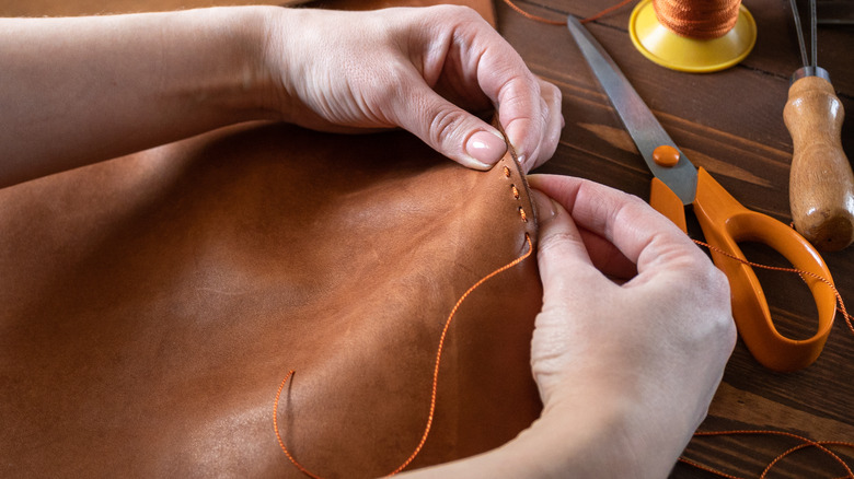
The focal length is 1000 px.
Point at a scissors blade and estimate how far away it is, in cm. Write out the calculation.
Location: (636, 116)
Endpoints: (568, 18), (693, 199)
Span in pixels = √((693 − 568)² + (199 − 18)²) = 220 px
Real span ≈ 10.4 cm
Depth = focal length × real span ÷ span in pixels = 1000 × 10.4 ÷ 220 = 47.3 cm
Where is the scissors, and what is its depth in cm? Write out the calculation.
Location: (717, 223)
Endpoints: (566, 23), (816, 358)
Span in pixels = √((816 − 566)² + (358 − 23)²) = 418 px
Real span ≈ 17.9 cm
Depth = focal length × real span ÷ span in pixels = 1000 × 17.9 ÷ 418 = 42.8 cm
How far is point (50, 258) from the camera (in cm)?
42.9
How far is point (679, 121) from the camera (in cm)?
47.6
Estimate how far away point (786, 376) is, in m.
0.405
